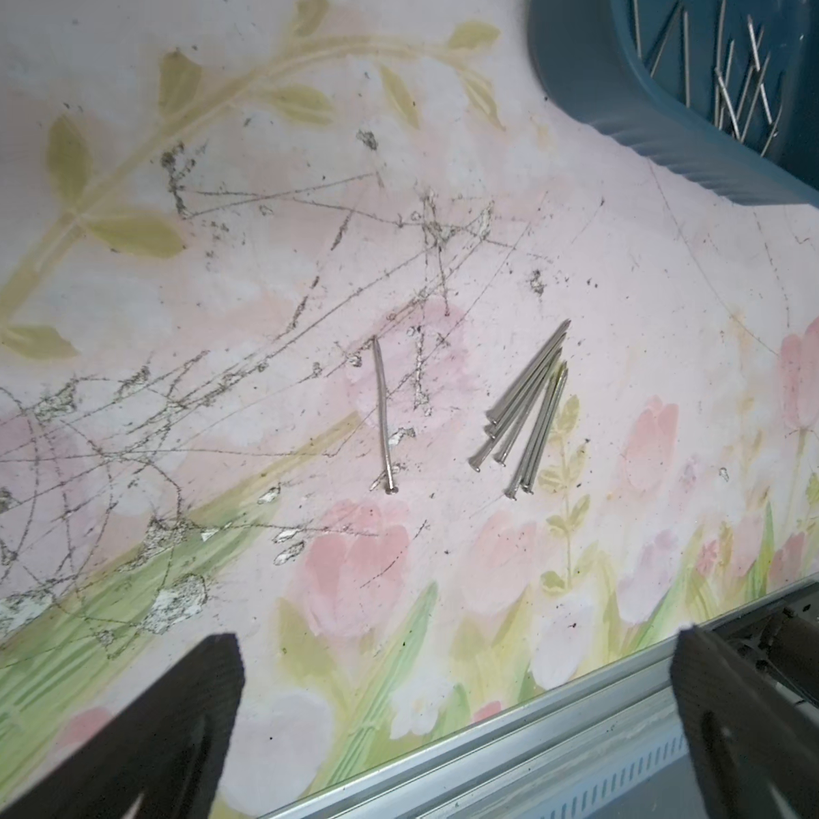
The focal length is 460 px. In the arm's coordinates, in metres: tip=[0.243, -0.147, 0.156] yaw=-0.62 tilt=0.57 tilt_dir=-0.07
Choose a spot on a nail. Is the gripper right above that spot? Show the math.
Nail: pixel (390, 484)
Where the gripper would land: (312, 462)
Error right in the image: about 0.039 m
Error up in the image: about -0.018 m
Image right, in the arm's axes = (cos(yaw), sin(yaw)) = (cos(-0.62), sin(-0.62)) = (0.814, -0.581)
Image up, in the arm's axes = (-sin(yaw), cos(yaw)) = (0.581, 0.814)
Move = error right * image right + error up * image up = 0.039 * (0.814, -0.581) + (-0.018) * (0.581, 0.814) = (0.021, -0.037) m
Target = tip + move = (0.243, -0.147) + (0.021, -0.037) = (0.264, -0.184) m
Length of the move = sqrt(0.021^2 + (-0.037)^2) = 0.043 m
Lined up (within 0.02 m)? 0.043 >= 0.02, so no
